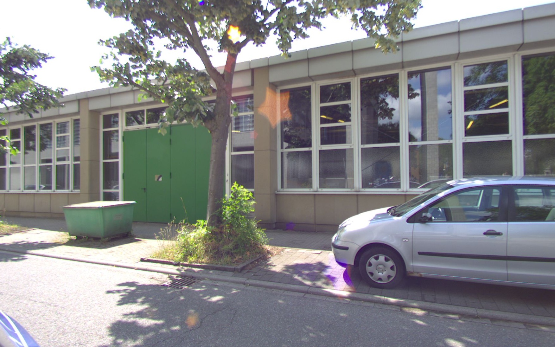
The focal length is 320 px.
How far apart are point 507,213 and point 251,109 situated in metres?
8.54

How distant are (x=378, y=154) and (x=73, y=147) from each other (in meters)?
12.3

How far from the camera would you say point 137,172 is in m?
11.6

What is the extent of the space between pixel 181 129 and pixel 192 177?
1672 mm

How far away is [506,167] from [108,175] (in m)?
18.2

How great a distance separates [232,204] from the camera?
610 cm

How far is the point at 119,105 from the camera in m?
11.3

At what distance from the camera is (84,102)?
39.8ft

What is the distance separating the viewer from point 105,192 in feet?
40.3

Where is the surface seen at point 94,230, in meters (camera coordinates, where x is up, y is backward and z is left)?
(-1.38, -7.77, 4.58)

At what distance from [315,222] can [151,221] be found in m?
6.12

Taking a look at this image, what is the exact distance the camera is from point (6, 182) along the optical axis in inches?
585

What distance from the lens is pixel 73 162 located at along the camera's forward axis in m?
13.1

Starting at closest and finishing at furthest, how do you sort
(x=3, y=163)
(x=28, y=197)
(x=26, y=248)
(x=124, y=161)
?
(x=26, y=248) → (x=124, y=161) → (x=28, y=197) → (x=3, y=163)

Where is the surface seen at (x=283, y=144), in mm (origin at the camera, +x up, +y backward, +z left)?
(852, -9760, -181)

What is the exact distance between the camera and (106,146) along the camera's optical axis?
42.4 feet

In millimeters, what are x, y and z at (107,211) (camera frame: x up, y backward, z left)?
(-945, -7868, 4291)

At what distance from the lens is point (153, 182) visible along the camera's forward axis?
37.2ft

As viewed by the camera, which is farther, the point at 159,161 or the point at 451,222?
the point at 159,161

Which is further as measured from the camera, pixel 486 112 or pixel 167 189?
pixel 167 189

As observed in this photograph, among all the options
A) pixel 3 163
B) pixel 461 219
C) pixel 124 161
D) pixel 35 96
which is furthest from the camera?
pixel 3 163

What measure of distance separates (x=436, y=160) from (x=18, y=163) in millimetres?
20372
